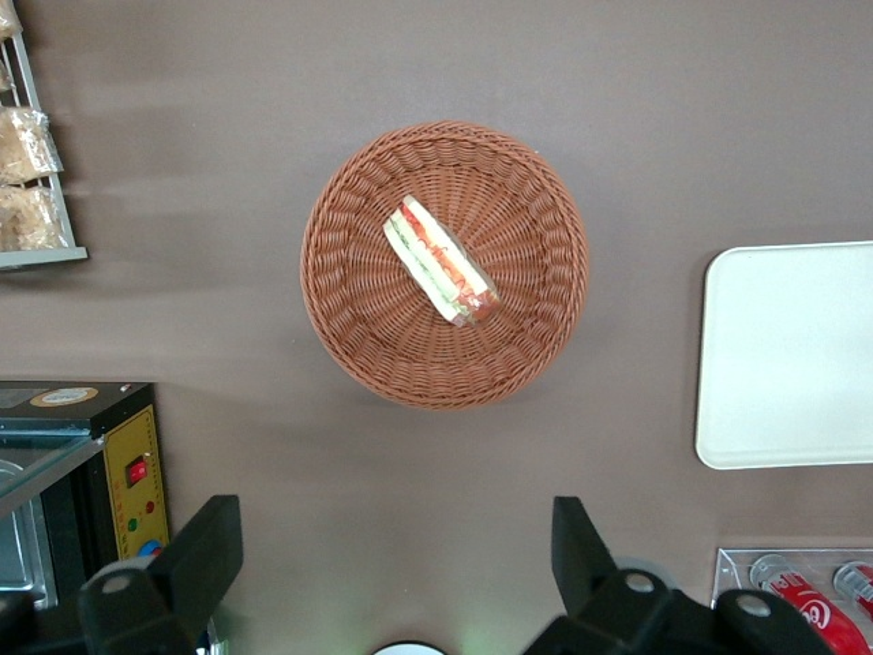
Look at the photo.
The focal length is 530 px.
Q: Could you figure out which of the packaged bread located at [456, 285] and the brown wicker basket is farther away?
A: brown wicker basket
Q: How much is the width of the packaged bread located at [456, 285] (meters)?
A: 0.054
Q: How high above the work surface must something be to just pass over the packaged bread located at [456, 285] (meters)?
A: 0.130
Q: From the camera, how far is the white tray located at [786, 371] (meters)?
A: 0.616
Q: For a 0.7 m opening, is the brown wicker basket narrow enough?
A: Yes.
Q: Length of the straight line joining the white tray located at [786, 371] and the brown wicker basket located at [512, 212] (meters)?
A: 0.375
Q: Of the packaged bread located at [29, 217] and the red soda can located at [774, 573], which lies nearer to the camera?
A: packaged bread
